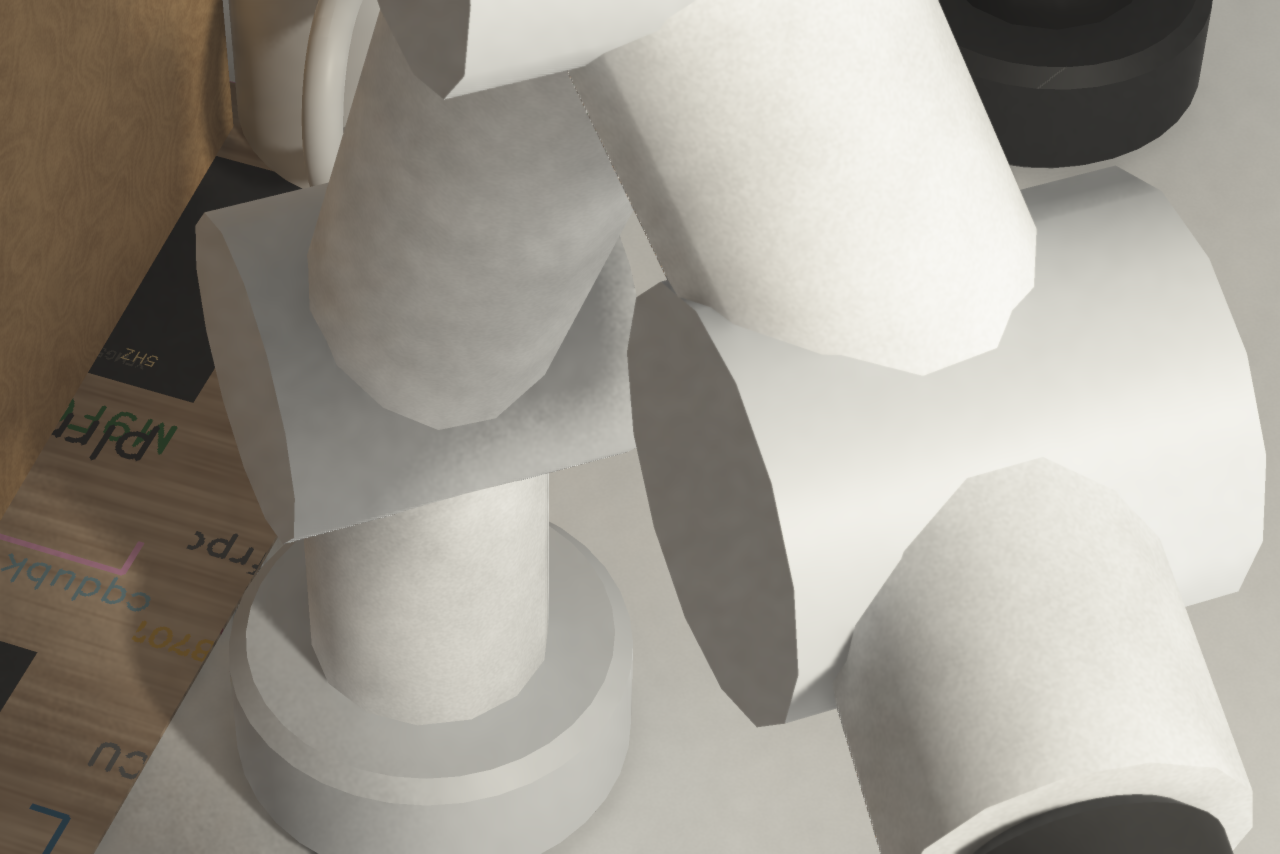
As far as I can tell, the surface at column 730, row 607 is 0.53 m from the camera.
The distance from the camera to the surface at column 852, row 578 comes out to 0.50 m.
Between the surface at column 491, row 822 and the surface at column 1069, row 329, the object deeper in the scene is the surface at column 491, row 822.
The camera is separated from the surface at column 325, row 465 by 0.69 m.
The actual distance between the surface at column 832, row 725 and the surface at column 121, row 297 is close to 0.21 m.
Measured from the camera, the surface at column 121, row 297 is 0.89 m away.
